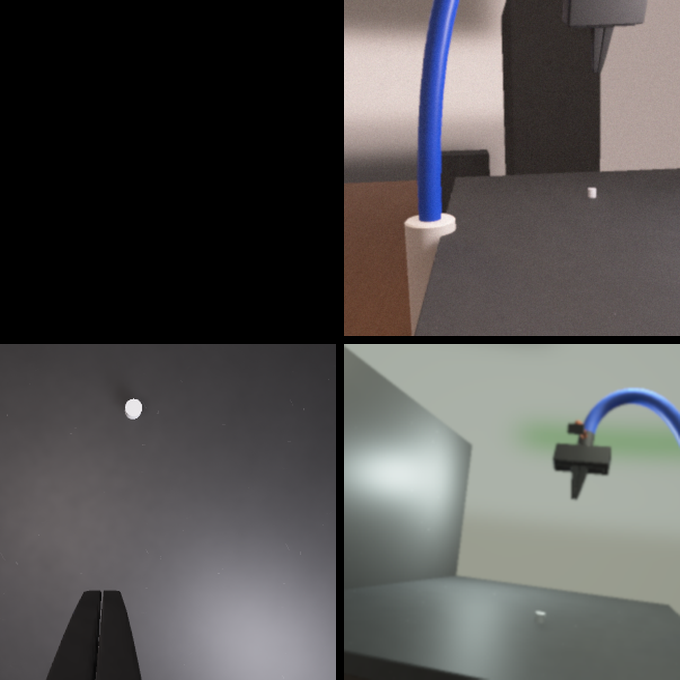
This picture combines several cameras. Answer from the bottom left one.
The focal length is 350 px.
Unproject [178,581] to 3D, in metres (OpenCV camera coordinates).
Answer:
(0.013, 0.089, 0.451)

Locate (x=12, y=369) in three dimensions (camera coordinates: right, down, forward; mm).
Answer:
(-182, -167, 395)

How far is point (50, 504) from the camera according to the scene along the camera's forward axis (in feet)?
1.365

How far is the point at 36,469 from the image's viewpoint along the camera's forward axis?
0.410m

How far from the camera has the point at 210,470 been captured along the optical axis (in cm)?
44.3

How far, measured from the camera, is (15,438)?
1.319ft

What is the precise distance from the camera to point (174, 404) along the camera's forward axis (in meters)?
0.428

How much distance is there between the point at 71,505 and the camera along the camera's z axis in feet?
1.379

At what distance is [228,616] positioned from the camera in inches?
18.33

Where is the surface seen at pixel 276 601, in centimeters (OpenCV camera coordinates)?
(14.0, 11.7, 47.4)

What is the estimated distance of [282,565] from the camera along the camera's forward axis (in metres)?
0.470

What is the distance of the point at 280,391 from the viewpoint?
1.466 ft
